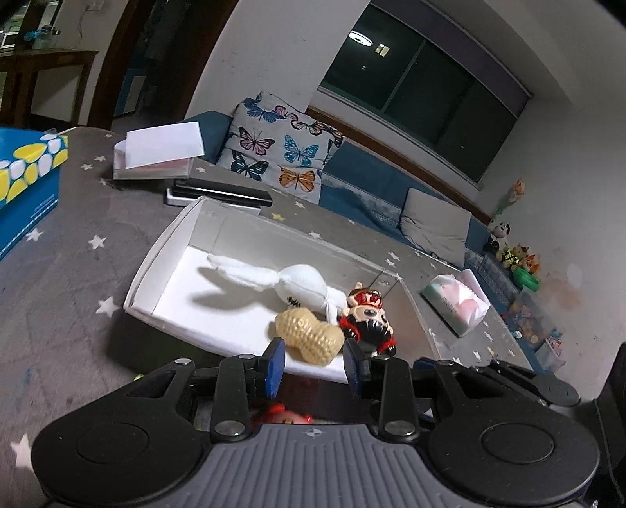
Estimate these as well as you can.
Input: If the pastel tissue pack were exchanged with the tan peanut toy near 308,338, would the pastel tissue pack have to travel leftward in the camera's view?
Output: Yes.
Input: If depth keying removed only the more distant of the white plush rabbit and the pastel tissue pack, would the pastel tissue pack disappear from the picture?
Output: Yes.
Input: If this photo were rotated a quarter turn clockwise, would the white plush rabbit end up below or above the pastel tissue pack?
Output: Above.
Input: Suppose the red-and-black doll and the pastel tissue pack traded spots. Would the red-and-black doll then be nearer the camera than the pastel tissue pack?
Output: No.
